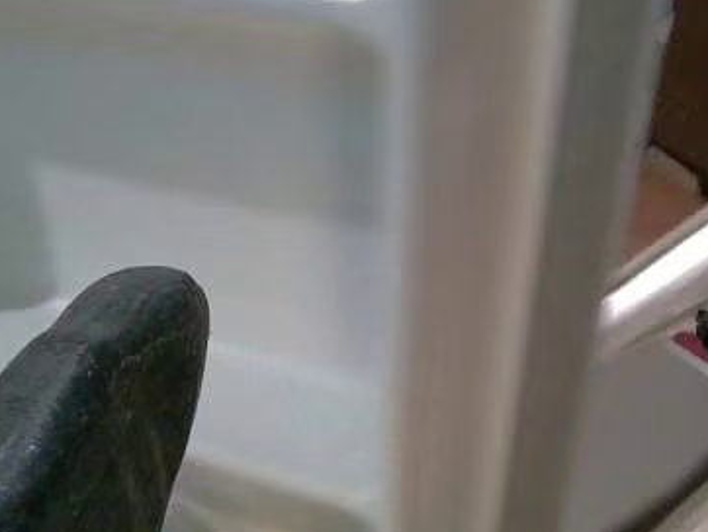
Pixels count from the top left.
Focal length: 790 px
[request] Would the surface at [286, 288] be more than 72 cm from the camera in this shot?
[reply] no
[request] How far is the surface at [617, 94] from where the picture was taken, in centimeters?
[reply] 26.2 cm
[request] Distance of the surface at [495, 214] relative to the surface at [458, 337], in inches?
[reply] 1.8 in
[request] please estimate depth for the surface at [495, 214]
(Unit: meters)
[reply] 0.249 m
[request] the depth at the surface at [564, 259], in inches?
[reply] 10.9 in
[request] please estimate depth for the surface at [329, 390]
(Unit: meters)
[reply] 0.374 m
